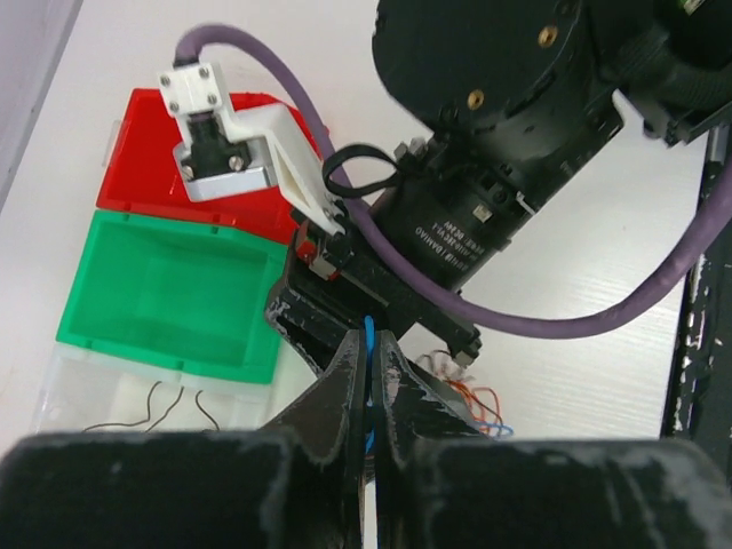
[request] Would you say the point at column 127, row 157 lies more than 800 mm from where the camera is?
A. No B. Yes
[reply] A
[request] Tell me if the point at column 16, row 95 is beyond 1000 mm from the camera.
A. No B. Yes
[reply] A
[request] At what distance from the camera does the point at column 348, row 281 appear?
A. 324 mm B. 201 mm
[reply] B
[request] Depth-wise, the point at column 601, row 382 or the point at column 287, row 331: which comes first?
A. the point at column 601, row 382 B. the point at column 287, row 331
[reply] B
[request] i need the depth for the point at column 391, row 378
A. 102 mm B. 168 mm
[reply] A
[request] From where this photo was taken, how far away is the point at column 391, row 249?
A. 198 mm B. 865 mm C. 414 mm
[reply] A
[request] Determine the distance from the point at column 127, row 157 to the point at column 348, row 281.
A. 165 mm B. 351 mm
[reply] B
